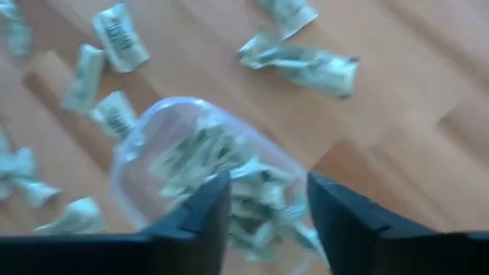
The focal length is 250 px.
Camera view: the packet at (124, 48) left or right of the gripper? Left, that's it.
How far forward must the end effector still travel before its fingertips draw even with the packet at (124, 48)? 136 mm in the pointing direction.
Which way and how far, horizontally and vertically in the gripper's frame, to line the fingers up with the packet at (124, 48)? Shift 121 mm to the left and 54 mm up.
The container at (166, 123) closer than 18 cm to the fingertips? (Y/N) Y
